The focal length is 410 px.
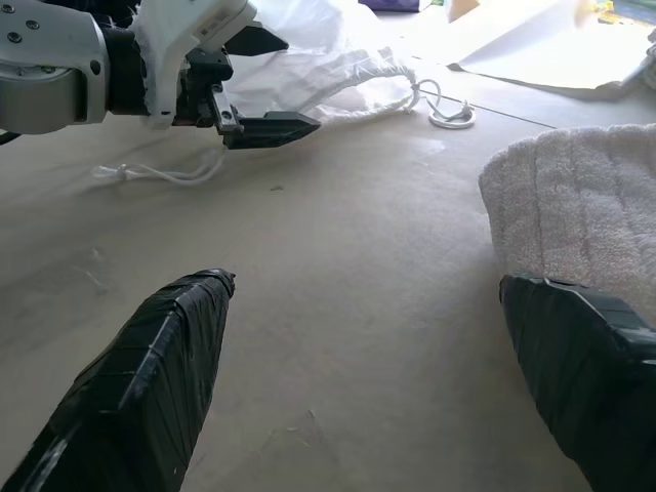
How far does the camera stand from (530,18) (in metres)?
0.395

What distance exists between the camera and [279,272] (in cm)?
18.8

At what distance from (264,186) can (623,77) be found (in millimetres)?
288

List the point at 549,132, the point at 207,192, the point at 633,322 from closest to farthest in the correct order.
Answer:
the point at 633,322
the point at 549,132
the point at 207,192

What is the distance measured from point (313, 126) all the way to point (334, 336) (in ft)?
0.535

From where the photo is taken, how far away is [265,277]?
186 millimetres

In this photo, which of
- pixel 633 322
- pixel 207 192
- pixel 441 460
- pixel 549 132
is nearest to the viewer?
pixel 633 322

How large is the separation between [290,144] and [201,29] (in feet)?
0.316

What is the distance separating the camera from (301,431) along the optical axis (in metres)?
0.132

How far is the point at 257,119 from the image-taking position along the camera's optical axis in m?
0.253

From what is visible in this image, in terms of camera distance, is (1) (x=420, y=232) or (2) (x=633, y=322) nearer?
(2) (x=633, y=322)

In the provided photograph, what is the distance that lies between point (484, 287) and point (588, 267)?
0.057 m

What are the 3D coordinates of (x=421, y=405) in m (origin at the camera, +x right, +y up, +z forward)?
(0.033, -0.053, 0.135)

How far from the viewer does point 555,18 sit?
391 mm

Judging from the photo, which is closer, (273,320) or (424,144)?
(273,320)

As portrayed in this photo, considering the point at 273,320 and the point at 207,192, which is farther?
the point at 207,192

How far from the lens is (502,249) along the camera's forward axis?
0.148 m

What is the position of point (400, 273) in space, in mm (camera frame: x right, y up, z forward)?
(35, -12, 184)

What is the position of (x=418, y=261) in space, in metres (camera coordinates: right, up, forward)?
(0.045, -0.007, 0.189)

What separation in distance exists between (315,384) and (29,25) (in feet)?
0.696

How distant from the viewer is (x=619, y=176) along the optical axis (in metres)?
0.140

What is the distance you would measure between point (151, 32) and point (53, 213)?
0.116 metres

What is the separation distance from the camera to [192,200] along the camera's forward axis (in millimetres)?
235
